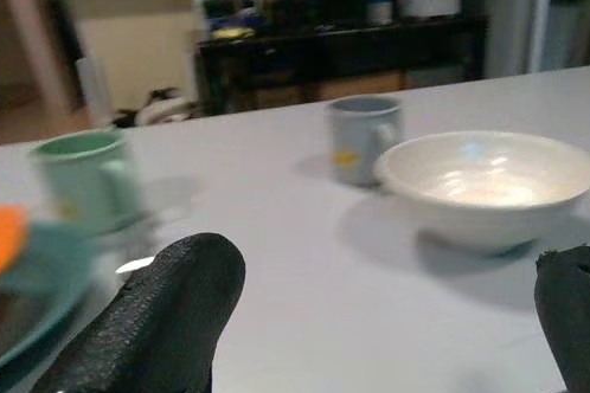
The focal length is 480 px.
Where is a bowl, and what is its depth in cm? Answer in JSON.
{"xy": [489, 181], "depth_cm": 39.9}
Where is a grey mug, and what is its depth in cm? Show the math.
Location: (361, 140)
Endpoints: (331, 143), (402, 138)
Size in the image = sqrt((402 - 331)^2 + (143 - 138)^2) = 71 px
Physical size ≈ 6.8 cm
Depth = focal length * physical size / size in the image = 480 * 6.8 / 71 = 46.0 cm
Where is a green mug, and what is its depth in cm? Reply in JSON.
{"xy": [88, 179], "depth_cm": 38.0}
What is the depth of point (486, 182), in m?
0.399
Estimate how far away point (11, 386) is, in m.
0.262
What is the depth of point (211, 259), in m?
0.087
